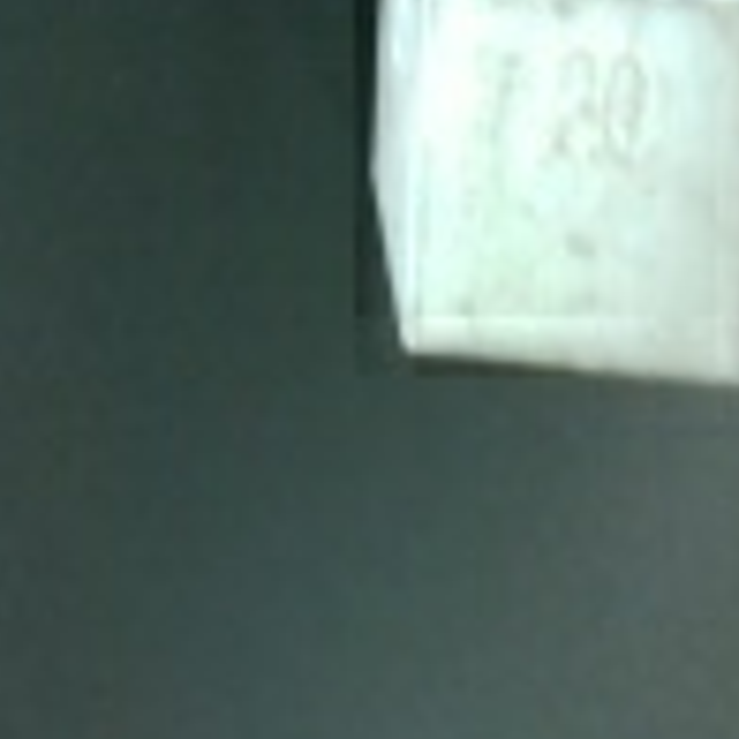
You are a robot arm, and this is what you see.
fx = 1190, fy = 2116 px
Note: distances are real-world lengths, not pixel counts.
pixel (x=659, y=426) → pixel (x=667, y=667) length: 2cm
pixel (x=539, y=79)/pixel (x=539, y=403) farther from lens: Pixel (x=539, y=403)
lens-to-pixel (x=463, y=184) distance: 10cm
